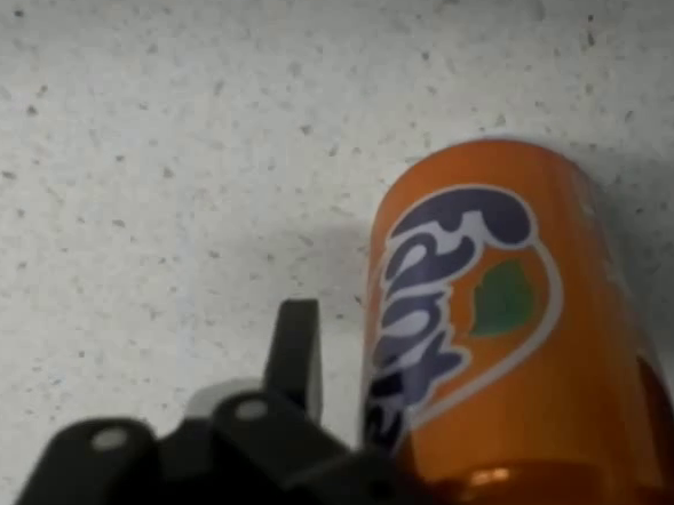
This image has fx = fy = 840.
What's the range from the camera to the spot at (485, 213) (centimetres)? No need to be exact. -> 16 centimetres.
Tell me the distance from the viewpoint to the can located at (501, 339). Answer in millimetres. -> 140 millimetres.
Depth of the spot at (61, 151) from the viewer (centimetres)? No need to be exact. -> 20 centimetres.
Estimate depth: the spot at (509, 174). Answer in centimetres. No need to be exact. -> 17 centimetres.
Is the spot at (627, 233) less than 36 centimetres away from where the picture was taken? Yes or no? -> Yes.
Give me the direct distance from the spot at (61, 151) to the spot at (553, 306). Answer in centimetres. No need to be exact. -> 12 centimetres.
